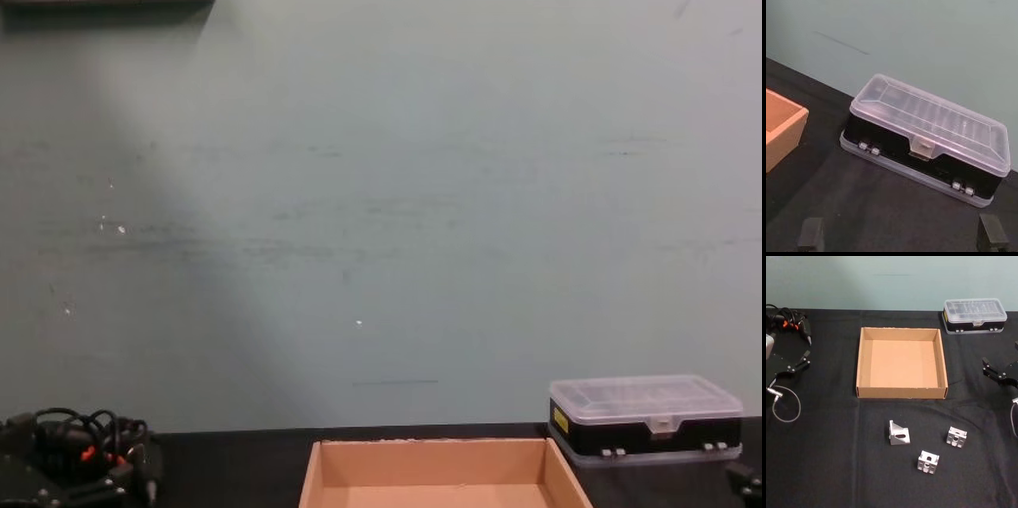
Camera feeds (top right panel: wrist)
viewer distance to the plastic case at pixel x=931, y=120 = 14.5 in.
